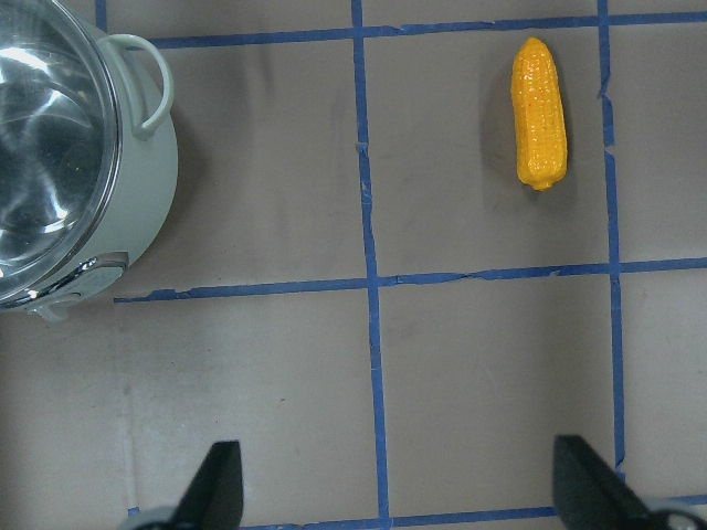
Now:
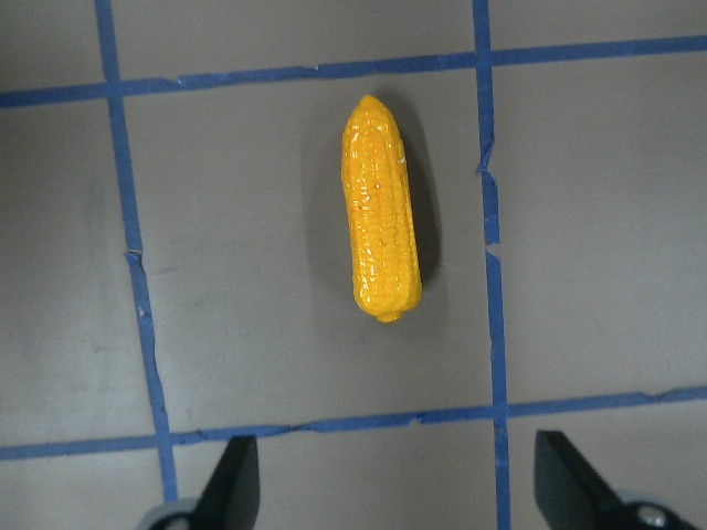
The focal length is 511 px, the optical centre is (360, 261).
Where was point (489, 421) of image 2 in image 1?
[607, 275]
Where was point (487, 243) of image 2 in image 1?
[605, 145]
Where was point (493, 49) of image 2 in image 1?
[609, 14]
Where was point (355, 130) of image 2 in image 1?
[524, 57]
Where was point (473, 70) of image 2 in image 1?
[596, 27]
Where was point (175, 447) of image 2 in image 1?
[379, 288]
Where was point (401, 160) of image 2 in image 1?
[555, 77]
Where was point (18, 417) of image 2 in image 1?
[269, 262]
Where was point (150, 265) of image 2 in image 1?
[373, 153]
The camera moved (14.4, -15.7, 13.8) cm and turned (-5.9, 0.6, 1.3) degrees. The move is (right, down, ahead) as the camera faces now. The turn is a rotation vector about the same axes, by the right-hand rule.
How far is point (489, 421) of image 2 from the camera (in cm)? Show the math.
Match in image 1: (607, 275)
Lens distortion: small
Without the rotation = (607, 275) rotated by (5.9, -0.6, -1.3) degrees = (601, 217)
Disparity in y = 217 - 421 = -204 px
Pixels from centre = 217 - 261 = -44 px
Depth = (focal length * move down - pixels from centre * move ahead) / disparity = (511 * (-15.7) - (-44) * 13.8) / (-204) = (-8022.7 - (-607.2)) / (-204) = -7415.5 / (-204) = 36.4 cm
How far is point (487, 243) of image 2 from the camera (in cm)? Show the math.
Match in image 1: (605, 145)
Lens distortion: small
Without the rotation = (605, 145) rotated by (5.9, -0.6, -1.3) degrees = (602, 83)
Disparity in y = 83 - 243 = -160 px
Pixels from centre = 83 - 261 = -178 px
Depth = (focal length * move down - pixels from centre * move ahead) / disparity = (511 * (-15.7) - (-178) * 13.8) / (-160) = (-8022.7 - (-2456.4)) / (-160) = -5566.3 / (-160) = 34.8 cm
